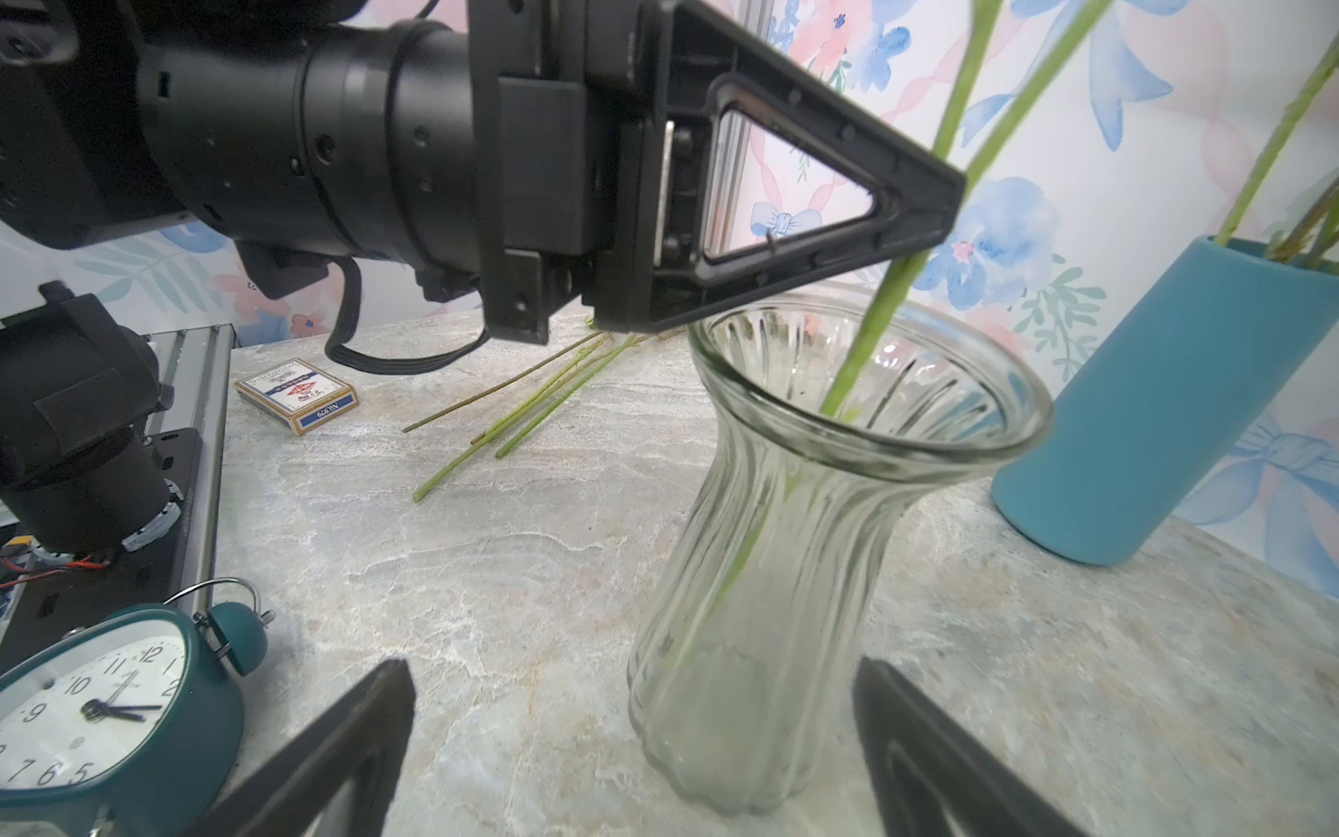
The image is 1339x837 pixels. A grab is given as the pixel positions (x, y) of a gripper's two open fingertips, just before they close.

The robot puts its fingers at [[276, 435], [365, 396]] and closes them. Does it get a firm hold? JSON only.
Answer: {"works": true}

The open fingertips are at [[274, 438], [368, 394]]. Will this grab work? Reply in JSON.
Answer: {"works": true}

